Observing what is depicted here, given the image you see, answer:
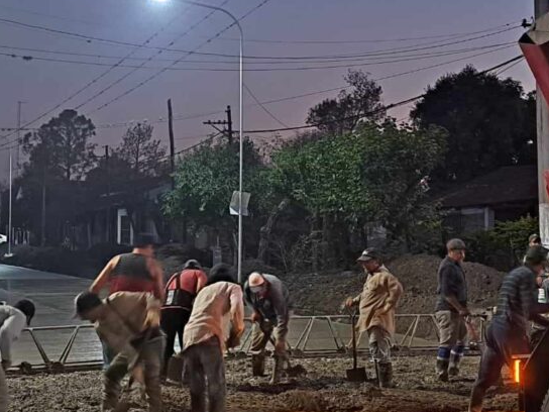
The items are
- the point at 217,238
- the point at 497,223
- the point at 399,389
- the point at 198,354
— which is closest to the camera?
the point at 198,354

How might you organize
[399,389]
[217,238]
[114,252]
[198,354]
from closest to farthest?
1. [198,354]
2. [399,389]
3. [217,238]
4. [114,252]

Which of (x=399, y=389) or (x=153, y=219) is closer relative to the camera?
(x=399, y=389)

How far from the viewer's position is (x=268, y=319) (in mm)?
10879

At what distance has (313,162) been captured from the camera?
88.3 ft

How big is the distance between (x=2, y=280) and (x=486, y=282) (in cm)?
2119

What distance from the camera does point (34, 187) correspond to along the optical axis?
75951 mm

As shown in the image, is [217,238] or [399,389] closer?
[399,389]

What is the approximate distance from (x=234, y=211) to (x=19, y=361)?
10697 millimetres

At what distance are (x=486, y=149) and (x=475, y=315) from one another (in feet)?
90.8

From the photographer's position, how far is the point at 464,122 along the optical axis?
37.8 m

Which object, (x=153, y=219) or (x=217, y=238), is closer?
(x=217, y=238)

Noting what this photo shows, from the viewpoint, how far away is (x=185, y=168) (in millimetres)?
35325

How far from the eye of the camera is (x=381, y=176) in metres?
25.3

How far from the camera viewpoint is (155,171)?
238ft

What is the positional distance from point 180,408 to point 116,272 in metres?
1.52

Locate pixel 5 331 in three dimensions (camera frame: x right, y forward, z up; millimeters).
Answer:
(-2166, 6713, -1012)

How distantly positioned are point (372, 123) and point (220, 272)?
1831cm

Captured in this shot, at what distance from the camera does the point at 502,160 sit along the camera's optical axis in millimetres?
38102

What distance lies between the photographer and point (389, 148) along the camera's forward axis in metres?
24.9

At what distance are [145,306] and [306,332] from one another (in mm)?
5953

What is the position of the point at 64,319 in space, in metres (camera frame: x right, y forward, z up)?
(-5.01, 19.87, -2.71)

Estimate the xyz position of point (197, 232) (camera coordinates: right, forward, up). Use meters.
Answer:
(-3.66, 39.63, -1.27)
